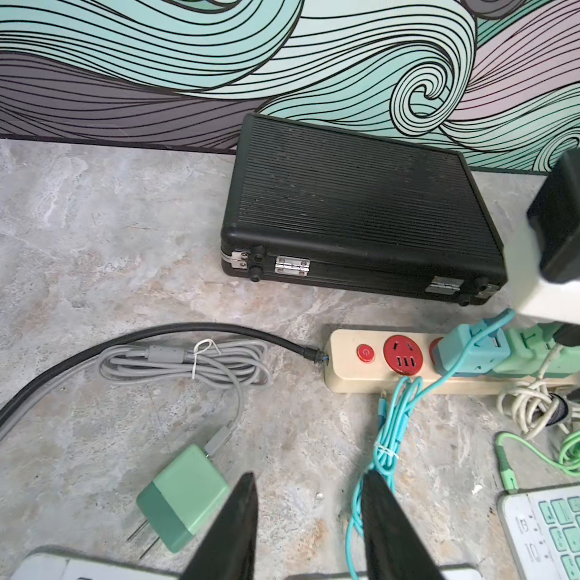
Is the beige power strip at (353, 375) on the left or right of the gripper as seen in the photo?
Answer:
Right.
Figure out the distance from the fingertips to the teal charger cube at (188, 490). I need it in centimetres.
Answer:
15.7 centimetres.
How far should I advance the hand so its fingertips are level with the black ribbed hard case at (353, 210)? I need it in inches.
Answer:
10.8 inches.
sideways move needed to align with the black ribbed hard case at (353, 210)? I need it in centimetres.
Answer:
4.4 centimetres right.
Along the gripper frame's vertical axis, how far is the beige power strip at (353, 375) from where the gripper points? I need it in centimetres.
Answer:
9.2 centimetres down.
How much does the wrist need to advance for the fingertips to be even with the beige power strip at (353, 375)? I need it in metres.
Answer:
0.154 metres.
